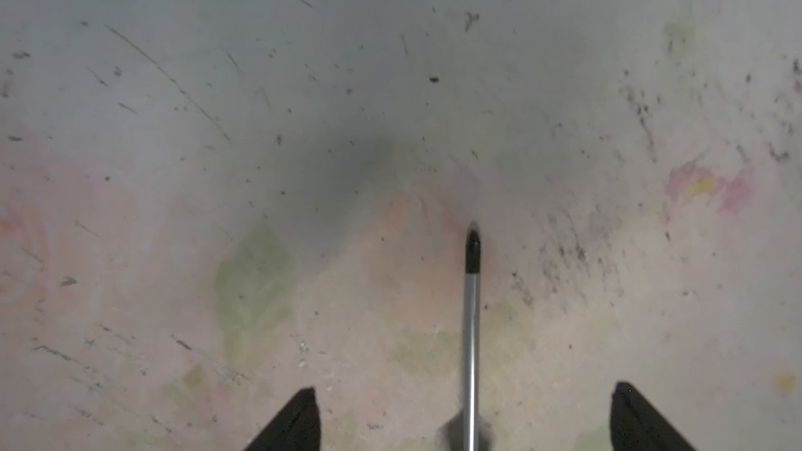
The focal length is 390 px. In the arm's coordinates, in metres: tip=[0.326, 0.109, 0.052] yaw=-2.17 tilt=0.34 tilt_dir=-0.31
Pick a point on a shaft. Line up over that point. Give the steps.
Shaft: pixel (471, 347)
Spot straight below the gripper: (463, 316)
Offset right in the image ≈ 0.002 m
Offset up in the image ≈ -0.011 m
Image right, in the arm's axes = (cos(yaw), sin(yaw)) = (cos(-2.17), sin(-2.17)) = (-0.564, -0.826)
Image up, in the arm's axes = (-sin(yaw), cos(yaw)) = (0.826, -0.564)
Move = offset right × image right + offset up × image up = 0.002 × (-0.564, -0.826) + (-0.011) × (0.826, -0.564) = (-0.010, 0.005) m
Goal = tip + move = (0.326, 0.109) + (-0.010, 0.005) = (0.316, 0.114) m
Distance to move = √((-0.010)² + 0.005²) = 0.011 m
Lined up to begin with (within 0.02 m)? 0.011 < 0.02, so yes
